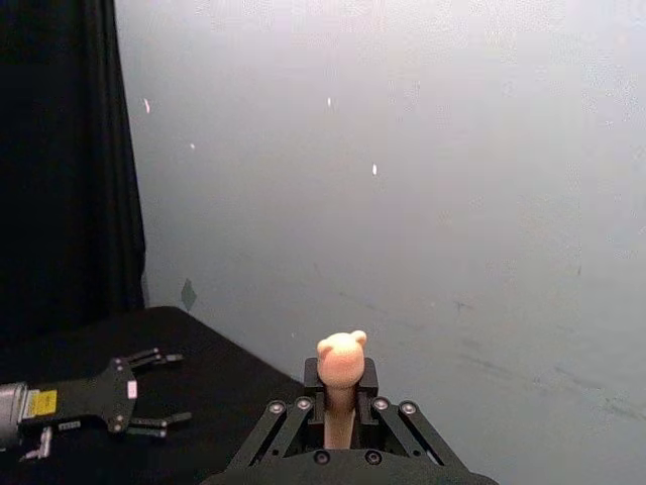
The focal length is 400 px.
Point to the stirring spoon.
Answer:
(342, 364)

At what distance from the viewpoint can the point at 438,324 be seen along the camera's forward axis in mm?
476

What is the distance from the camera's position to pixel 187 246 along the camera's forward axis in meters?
0.86

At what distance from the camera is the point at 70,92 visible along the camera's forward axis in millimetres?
883

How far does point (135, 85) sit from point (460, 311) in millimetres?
848

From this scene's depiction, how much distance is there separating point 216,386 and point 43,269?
0.56 m

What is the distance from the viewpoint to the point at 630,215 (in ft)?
1.08

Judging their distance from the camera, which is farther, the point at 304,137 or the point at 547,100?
the point at 304,137

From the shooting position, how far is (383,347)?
0.54 m

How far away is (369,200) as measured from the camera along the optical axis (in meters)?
0.51

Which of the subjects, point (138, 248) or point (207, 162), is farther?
point (138, 248)

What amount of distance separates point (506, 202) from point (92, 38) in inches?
37.31

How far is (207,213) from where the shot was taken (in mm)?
784

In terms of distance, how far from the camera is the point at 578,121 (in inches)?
13.54

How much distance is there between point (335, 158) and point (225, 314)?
427 mm

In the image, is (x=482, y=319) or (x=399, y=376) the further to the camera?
(x=399, y=376)

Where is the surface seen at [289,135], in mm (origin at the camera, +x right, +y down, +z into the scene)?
(-47, -159, 591)

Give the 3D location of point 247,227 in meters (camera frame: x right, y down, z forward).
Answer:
(-0.129, -0.026, 0.704)
